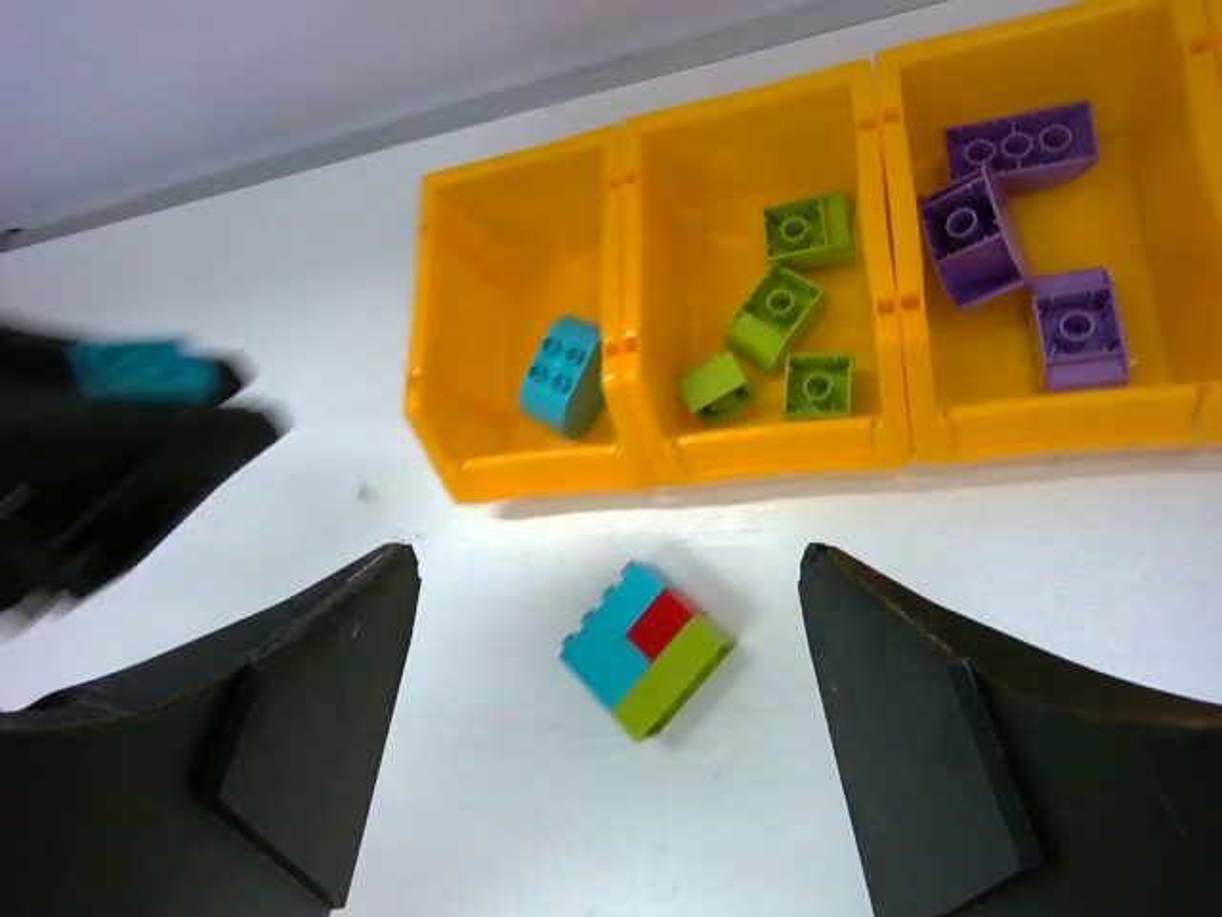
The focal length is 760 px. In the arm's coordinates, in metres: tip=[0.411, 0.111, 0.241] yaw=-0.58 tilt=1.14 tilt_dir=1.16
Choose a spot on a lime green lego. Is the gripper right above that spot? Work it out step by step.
Lime green lego: at (697, 648)
Spot straight below the gripper: (793, 614)
Offset right in the picture ≈ -0.041 m
Offset up in the picture ≈ -0.015 m
Picture right, in the arm's axes = (cos(yaw), sin(yaw)) = (cos(-0.58), sin(-0.58)) = (0.836, -0.548)
Picture up, in the arm's axes = (-sin(yaw), cos(yaw)) = (0.548, 0.836)
Move = offset right * picture right + offset up * picture up = -0.041 * (0.836, -0.548) + (-0.015) * (0.548, 0.836) = (-0.042, 0.010) m
Target = tip + move = (0.411, 0.111) + (-0.042, 0.010) = (0.369, 0.121) m
Length of the move = sqrt((-0.042)^2 + 0.010^2) = 0.043 m
Lined up (within 0.02 m)? 0.043 >= 0.02, so no
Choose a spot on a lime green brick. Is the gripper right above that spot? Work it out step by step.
Lime green brick: at (783, 306)
Spot straight below the gripper: (793, 614)
Offset right in the picture ≈ 0.008 m
Offset up in the picture ≈ 0.155 m
Picture right, in the arm's axes = (cos(yaw), sin(yaw)) = (cos(-0.58), sin(-0.58)) = (0.836, -0.548)
Picture up, in the arm's axes = (-sin(yaw), cos(yaw)) = (0.548, 0.836)
Move = offset right * picture right + offset up * picture up = 0.008 * (0.836, -0.548) + 0.155 * (0.548, 0.836) = (0.092, 0.125) m
Target = tip + move = (0.411, 0.111) + (0.092, 0.125) = (0.503, 0.236) m
Length of the move = sqrt(0.092^2 + 0.125^2) = 0.155 m
Lined up (within 0.02 m)? 0.155 >= 0.02, so no
